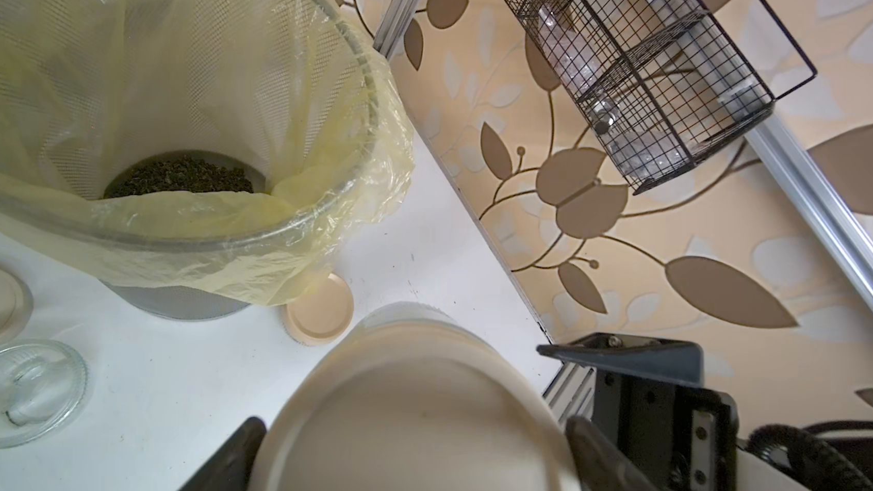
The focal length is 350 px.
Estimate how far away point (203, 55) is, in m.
0.338
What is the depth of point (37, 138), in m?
0.274
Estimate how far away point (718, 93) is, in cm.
39.3
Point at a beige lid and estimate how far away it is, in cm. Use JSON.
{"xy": [457, 450], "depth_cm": 7.9}
